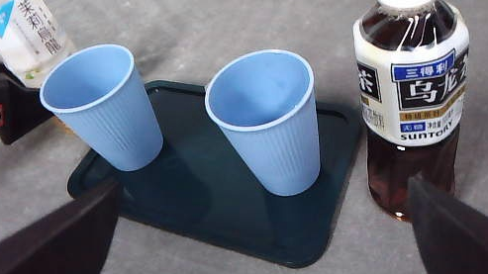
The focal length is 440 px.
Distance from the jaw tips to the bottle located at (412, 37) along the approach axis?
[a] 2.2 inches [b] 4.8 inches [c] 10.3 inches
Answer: b
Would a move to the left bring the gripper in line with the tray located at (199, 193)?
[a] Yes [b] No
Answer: a
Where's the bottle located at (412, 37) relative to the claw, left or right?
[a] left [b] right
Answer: b
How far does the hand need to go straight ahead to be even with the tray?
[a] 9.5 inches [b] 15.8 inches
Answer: a
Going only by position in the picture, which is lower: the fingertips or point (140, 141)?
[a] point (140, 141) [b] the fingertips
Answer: b
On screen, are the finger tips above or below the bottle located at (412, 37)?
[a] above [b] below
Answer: b
